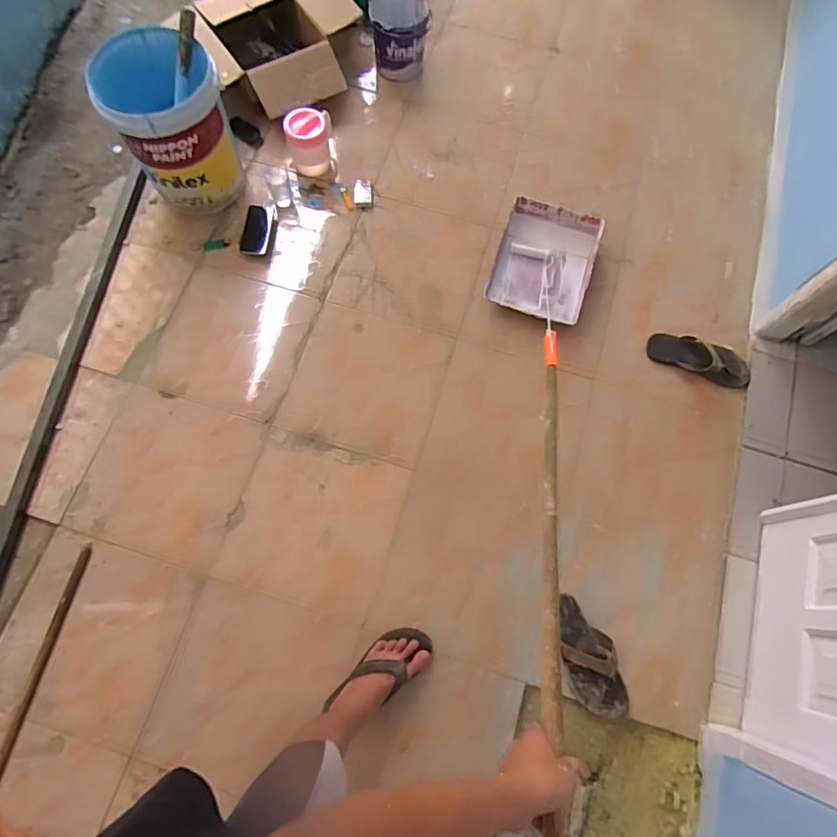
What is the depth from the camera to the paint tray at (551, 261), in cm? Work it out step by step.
Edge pixels: (562, 207), (528, 315)
Actual span across the line of sight ~ 33.7 cm
Apparent span = sqrt((562 - 528)**2 + (315 - 207)**2) = 113 px
Focal length ~ 530 px
Distance from the camera = focal length * actual span / apparent span = 530 * 33.7 / 113 = 158.1 cm
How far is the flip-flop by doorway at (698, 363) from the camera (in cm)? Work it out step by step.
Edge pixels: (648, 339), (750, 376)
Actual span across the line of sight ~ 30.8 cm
Apparent span = sqrt((750 - 648)**2 + (376 - 339)**2) = 109 px
Distance from the camera = focal length * actual span / apparent span = 530 * 30.8 / 109 = 149.8 cm
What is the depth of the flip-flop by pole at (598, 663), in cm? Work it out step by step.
Edge pixels: (572, 596), (607, 719)
Actual span across the line of sight ~ 29.6 cm
Apparent span = sqrt((607 - 572)**2 + (719 - 596)**2) = 128 px
Distance from the camera = focal length * actual span / apparent span = 530 * 29.6 / 128 = 122.6 cm
